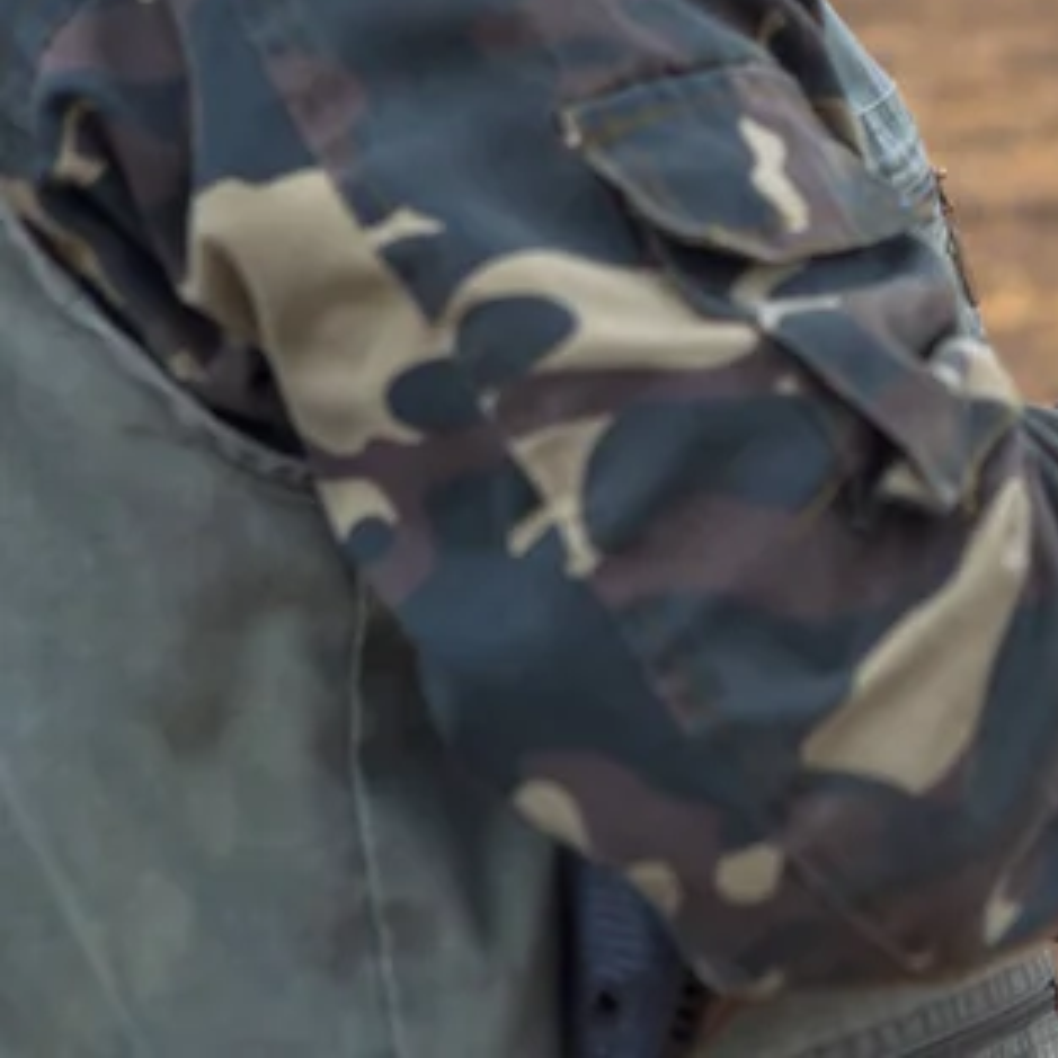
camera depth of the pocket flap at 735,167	5.3 feet
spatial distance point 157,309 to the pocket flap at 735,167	0.7 feet
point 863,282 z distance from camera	5.4 feet
